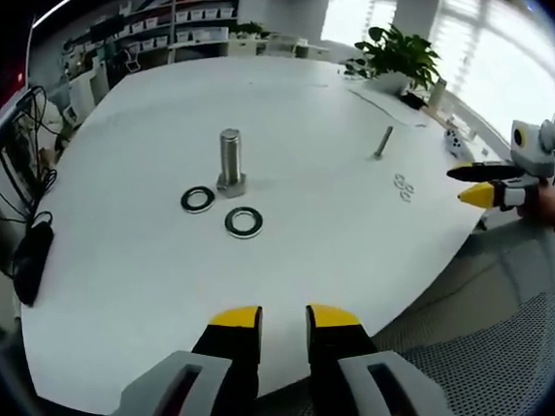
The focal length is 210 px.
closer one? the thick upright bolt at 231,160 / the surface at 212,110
the thick upright bolt at 231,160
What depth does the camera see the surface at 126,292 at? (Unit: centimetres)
about 13.5 centimetres
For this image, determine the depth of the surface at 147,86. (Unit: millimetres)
about 497 millimetres
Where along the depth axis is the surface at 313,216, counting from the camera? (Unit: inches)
about 8.4 inches
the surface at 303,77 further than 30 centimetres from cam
yep
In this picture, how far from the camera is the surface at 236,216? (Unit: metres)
about 0.203 metres
